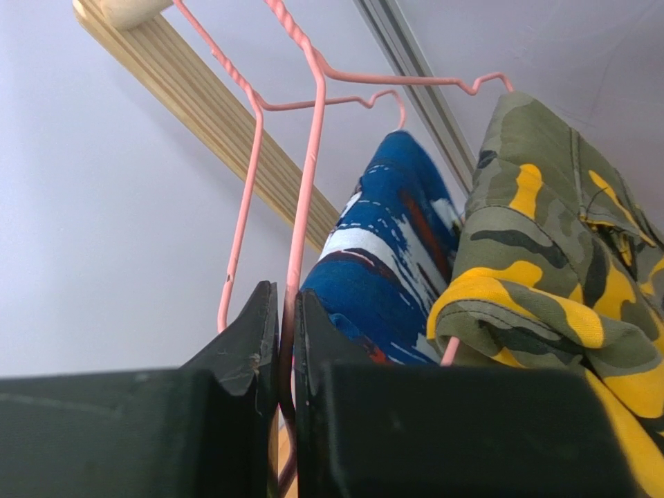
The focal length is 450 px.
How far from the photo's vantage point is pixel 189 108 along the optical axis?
326mm

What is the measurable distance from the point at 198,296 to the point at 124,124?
227mm

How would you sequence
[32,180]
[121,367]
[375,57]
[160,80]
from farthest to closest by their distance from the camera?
[375,57] → [121,367] → [32,180] → [160,80]

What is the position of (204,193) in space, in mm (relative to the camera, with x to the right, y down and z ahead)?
(-152, -66, 516)

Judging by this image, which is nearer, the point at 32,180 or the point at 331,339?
the point at 331,339

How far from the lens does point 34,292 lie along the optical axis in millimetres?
443

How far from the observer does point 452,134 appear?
25.43 inches

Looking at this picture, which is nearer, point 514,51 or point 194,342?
point 514,51

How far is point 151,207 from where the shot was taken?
0.484 metres

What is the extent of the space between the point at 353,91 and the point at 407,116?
3.44 inches

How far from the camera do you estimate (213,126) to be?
0.344m

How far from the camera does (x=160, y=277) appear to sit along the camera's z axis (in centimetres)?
51.9

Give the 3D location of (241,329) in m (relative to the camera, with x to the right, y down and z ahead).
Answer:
(-0.022, 0.019, 0.104)

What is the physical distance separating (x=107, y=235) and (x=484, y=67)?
1.528 ft

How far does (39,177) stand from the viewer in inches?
16.15

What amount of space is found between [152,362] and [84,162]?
0.264 metres

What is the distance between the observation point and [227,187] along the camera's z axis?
1.743 feet
